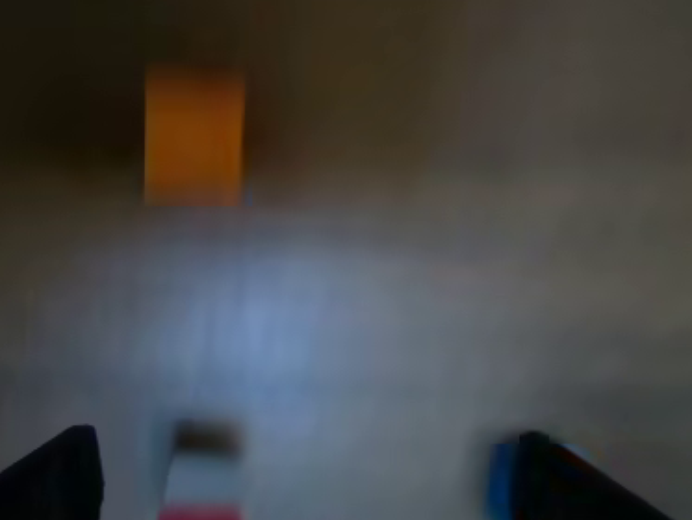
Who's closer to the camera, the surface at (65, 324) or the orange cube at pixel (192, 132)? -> the orange cube at pixel (192, 132)
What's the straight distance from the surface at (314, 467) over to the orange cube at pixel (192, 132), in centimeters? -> roughly 12.8 cm
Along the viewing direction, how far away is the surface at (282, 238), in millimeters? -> roughly 197 mm
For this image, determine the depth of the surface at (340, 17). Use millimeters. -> roughly 183 mm
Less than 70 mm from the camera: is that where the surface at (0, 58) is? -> no
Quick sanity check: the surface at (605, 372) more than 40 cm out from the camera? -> no
